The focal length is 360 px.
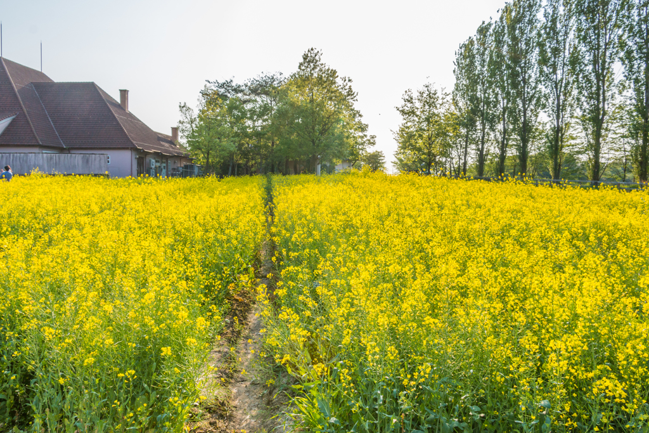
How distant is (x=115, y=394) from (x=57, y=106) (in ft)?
119

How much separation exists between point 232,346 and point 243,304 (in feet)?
4.23

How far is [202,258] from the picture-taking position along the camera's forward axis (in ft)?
18.5

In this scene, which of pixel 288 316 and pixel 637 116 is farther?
pixel 637 116

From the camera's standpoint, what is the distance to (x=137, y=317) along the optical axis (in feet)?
10.9

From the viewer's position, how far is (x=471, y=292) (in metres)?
3.80

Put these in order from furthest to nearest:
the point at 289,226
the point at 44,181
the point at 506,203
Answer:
the point at 44,181 > the point at 506,203 > the point at 289,226

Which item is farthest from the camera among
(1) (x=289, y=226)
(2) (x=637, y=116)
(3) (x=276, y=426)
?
(2) (x=637, y=116)

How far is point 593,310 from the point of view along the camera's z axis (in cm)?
304

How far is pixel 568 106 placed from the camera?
28984 mm

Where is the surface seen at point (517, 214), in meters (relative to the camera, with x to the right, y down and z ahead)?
(4.68, -0.05, 8.76)

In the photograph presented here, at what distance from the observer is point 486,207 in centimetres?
956

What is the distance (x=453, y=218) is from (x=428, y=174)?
25005 mm

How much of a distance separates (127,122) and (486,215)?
32.6 meters

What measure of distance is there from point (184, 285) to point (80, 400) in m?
1.45

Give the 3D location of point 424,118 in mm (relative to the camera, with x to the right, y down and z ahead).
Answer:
(10813, -10641, 39094)

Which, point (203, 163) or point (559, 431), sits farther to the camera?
point (203, 163)

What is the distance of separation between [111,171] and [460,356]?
105 feet

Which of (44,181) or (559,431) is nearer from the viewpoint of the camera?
(559,431)

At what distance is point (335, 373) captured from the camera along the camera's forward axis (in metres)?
2.90

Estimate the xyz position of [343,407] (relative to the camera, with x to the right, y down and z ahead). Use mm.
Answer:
(145, 1432, 2699)

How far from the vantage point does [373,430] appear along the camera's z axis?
252 cm

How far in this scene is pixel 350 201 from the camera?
10672mm
